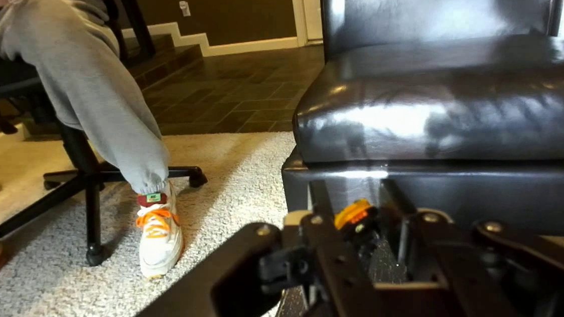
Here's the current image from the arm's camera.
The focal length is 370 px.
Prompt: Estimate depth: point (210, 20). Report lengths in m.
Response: 3.902 metres

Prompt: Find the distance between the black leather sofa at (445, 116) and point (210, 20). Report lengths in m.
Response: 3.726 metres

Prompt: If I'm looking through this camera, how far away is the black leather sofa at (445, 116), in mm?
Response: 597 millimetres

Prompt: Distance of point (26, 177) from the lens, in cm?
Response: 157.5 centimetres

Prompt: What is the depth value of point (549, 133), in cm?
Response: 56.3 centimetres

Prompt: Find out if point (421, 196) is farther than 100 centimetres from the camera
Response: No

